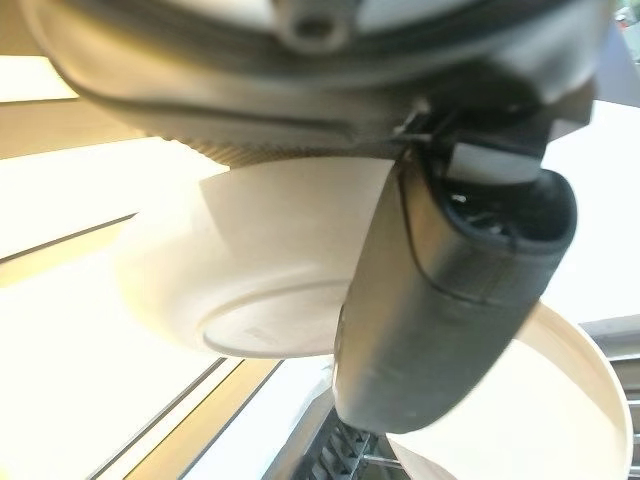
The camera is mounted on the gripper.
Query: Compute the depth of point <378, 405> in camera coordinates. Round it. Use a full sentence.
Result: From where the picture was taken, point <378, 405> is about 8 centimeters away.
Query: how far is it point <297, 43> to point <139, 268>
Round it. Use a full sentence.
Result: Measured in 3D, the distance from point <297, 43> to point <139, 268> is 8 centimeters.
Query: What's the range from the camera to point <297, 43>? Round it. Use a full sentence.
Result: Relative to the camera, point <297, 43> sits at a depth of 5 centimeters.
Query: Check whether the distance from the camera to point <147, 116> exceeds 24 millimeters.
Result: Yes
